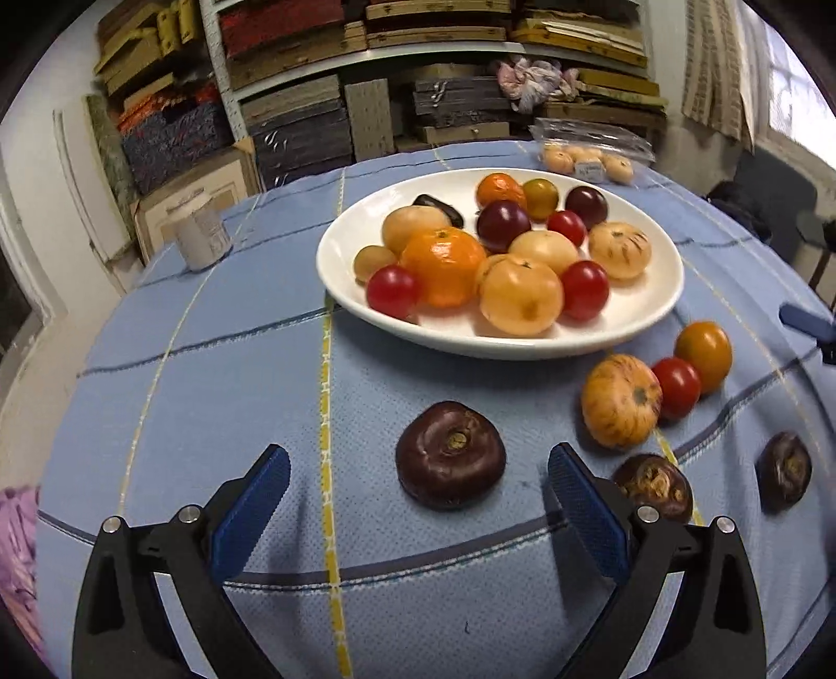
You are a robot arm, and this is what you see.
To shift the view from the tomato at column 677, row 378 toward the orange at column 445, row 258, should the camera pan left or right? left
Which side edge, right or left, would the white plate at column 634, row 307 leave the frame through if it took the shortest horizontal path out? right
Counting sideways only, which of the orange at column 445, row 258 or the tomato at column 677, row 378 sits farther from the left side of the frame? the tomato
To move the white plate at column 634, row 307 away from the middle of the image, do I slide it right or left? right
